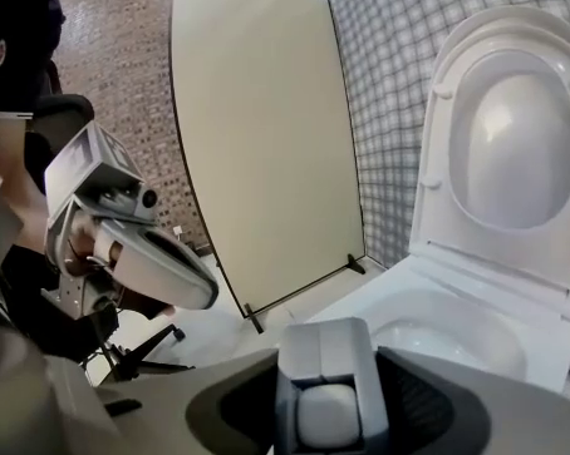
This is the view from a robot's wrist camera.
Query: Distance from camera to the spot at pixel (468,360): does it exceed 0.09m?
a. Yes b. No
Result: a
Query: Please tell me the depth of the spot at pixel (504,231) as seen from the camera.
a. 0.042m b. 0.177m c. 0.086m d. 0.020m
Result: b
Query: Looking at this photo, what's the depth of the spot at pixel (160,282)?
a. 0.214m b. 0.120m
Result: b
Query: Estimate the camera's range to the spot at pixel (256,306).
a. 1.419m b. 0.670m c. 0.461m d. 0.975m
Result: d
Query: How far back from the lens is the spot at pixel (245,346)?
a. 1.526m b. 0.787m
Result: b
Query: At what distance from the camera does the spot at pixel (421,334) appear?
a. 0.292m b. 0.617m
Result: a
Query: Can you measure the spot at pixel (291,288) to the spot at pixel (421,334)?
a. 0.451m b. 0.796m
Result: b
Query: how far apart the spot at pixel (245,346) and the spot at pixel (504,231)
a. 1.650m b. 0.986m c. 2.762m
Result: b
